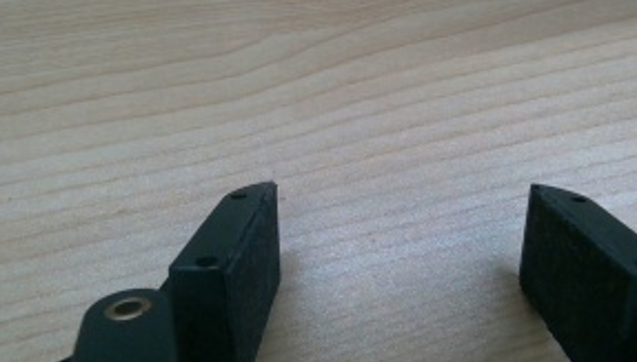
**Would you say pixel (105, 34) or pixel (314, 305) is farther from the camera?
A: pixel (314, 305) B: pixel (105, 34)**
B

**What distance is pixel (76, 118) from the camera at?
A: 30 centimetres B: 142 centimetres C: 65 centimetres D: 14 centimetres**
D

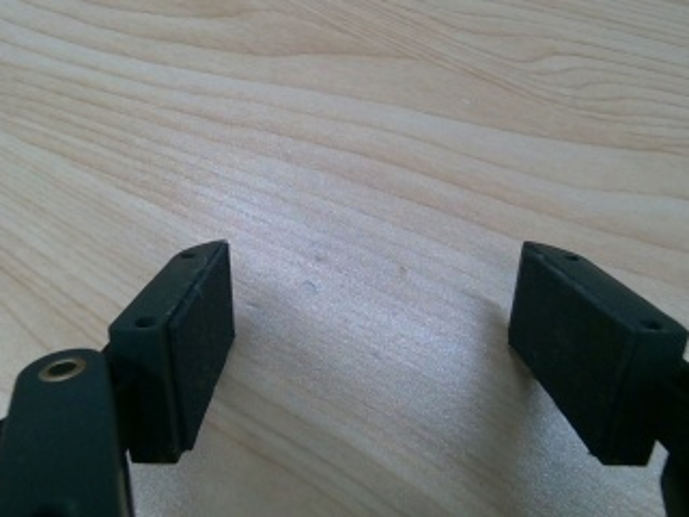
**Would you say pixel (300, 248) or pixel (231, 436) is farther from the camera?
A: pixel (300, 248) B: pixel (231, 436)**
A

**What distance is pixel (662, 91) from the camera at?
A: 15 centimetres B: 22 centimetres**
A

